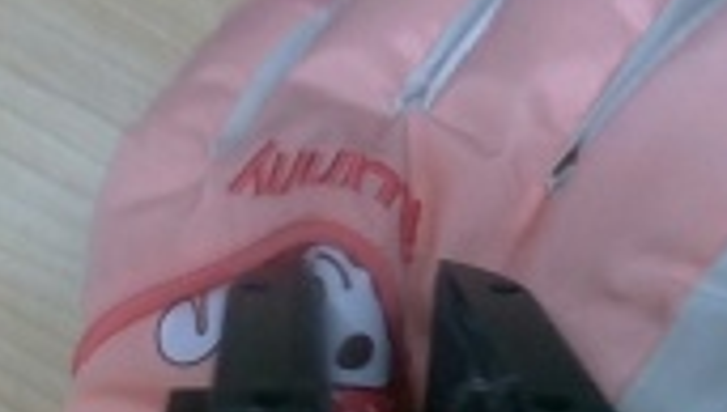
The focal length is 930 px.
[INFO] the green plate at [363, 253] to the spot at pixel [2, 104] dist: not in this picture
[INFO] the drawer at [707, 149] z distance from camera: not in frame
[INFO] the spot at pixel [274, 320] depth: 9.0 centimetres
